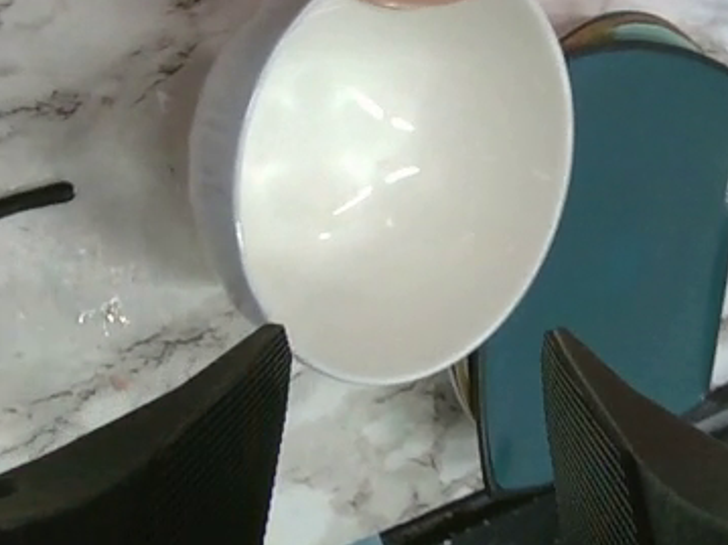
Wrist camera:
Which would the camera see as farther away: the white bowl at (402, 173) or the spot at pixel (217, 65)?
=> The white bowl at (402, 173) is more distant.
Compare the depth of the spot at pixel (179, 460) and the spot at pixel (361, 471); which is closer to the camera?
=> The spot at pixel (179, 460) is the nearer one.
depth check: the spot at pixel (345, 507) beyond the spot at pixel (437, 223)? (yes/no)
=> yes
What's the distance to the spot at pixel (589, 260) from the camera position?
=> 315 mm from the camera.
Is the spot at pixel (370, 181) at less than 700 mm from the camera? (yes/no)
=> yes
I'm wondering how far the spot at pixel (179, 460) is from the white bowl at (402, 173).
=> About 190 mm.
